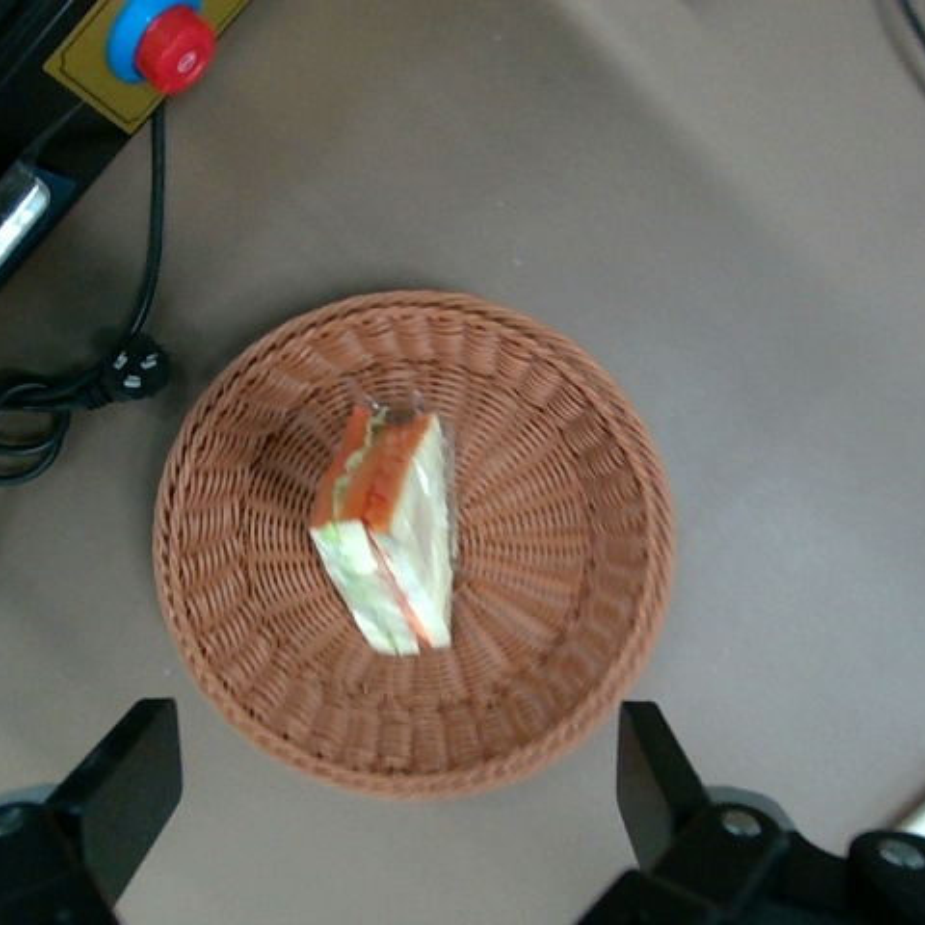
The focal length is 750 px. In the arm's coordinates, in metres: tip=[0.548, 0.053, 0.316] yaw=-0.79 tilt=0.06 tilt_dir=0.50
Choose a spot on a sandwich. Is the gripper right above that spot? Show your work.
Sandwich: pixel (386, 532)
Where the gripper would land: (427, 523)
Offset right in the image ≈ -0.017 m
Offset up in the image ≈ 0.006 m
Image right, in the arm's axes = (cos(yaw), sin(yaw)) = (cos(-0.79), sin(-0.79)) = (0.704, -0.710)
Image up, in the arm's axes = (-sin(yaw), cos(yaw)) = (0.710, 0.704)
Move = offset right × image right + offset up × image up = -0.017 × (0.704, -0.710) + 0.006 × (0.710, 0.704) = (-0.008, 0.016) m
Goal = tip + move = (0.548, 0.053) + (-0.008, 0.016) = (0.540, 0.069) m
Length of the move = √((-0.008)² + 0.016²) = 0.018 m
Lined up (within 0.02 m)? 0.018 < 0.02, so yes
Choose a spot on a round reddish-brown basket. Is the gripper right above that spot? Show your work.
Round reddish-brown basket: pixel (550, 579)
Where the gripper would land: (427, 523)
Offset right in the image ≈ 0.074 m
Offset up in the image ≈ -0.048 m
Image right, in the arm's axes = (cos(yaw), sin(yaw)) = (cos(-0.79), sin(-0.79)) = (0.704, -0.710)
Image up, in the arm's axes = (-sin(yaw), cos(yaw)) = (0.710, 0.704)
Move = offset right × image right + offset up × image up = 0.074 × (0.704, -0.710) + (-0.048) × (0.710, 0.704) = (0.018, -0.086) m
Goal = tip + move = (0.548, 0.053) + (0.018, -0.086) = (0.566, -0.033) m
Length of the move = √(0.018² + (-0.086)²) = 0.088 m
Lined up (within 0.02 m)? 0.088 ≥ 0.02, so no
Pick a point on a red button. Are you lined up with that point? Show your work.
Red button: pixel (172, 45)
Where the gripper would land: (427, 523)
Offset right in the image ≈ -0.118 m
Offset up in the image ≈ 0.236 m
Image right, in the arm's axes = (cos(yaw), sin(yaw)) = (cos(-0.79), sin(-0.79)) = (0.704, -0.710)
Image up, in the arm's axes = (-sin(yaw), cos(yaw)) = (0.710, 0.704)
Move = offset right × image right + offset up × image up = -0.118 × (0.704, -0.710) + 0.236 × (0.710, 0.704) = (0.084, 0.250) m
Goal = tip + move = (0.548, 0.053) + (0.084, 0.250) = (0.632, 0.303) m
Length of the move = √(0.084² + 0.250²) = 0.264 m
Lined up (within 0.02 m)? 0.264 ≥ 0.02, so no
